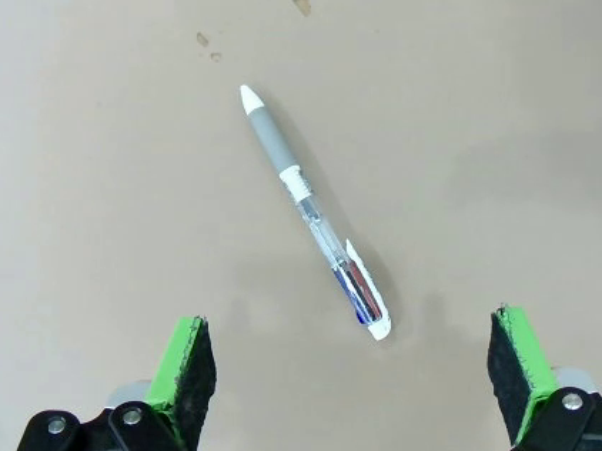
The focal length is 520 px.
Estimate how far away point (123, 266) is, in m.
0.260
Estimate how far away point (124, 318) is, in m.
0.257
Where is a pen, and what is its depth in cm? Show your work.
Location: (344, 261)
Edge pixels: (246, 86), (385, 336)
Apparent size = √((385 - 246)² + (336 - 86)²) = 286 px
Real size ≈ 13.8 cm
Depth = focal length · real size / apparent size = 520 · 13.8 / 286 = 25.1 cm
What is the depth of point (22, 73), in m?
0.285
